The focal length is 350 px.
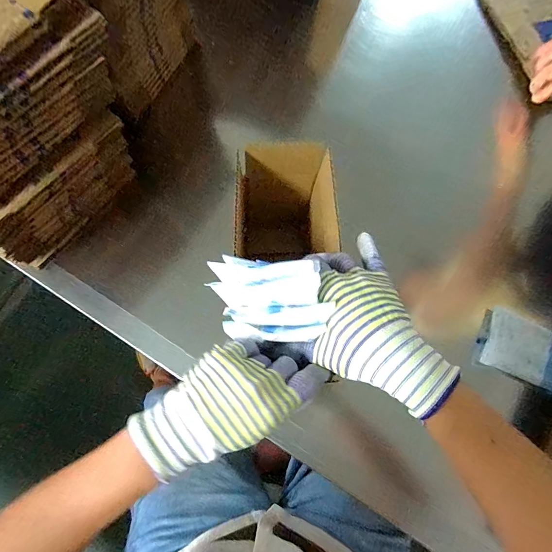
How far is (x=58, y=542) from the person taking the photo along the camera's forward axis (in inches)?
8.97

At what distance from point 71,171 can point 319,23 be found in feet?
2.154

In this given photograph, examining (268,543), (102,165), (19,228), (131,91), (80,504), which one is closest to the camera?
(80,504)

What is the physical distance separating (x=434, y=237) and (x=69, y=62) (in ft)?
3.104

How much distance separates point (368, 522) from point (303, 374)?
1.055ft

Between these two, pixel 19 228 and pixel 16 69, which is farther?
pixel 19 228

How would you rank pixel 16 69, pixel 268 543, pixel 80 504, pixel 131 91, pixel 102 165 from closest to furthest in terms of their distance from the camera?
1. pixel 80 504
2. pixel 16 69
3. pixel 268 543
4. pixel 102 165
5. pixel 131 91

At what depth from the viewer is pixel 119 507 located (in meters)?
0.247

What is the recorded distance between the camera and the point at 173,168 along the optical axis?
2.559ft

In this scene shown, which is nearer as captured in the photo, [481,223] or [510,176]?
[510,176]

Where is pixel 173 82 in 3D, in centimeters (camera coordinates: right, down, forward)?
(-18.6, -33.6, 69.1)

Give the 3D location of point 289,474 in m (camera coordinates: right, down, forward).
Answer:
(0.024, 0.347, 0.562)

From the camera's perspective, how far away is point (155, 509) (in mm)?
481

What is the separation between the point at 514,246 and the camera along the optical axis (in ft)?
2.538

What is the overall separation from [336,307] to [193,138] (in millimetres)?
625

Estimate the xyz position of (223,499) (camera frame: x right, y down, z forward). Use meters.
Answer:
(-0.080, 0.344, 0.490)

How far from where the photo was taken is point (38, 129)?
38.8 cm

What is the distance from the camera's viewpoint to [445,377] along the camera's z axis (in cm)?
24.8

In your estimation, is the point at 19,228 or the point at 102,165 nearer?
the point at 19,228

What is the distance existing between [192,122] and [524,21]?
0.630m

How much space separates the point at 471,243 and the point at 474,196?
147 millimetres

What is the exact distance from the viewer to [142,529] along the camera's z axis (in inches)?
18.44

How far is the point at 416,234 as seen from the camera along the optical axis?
1102 millimetres
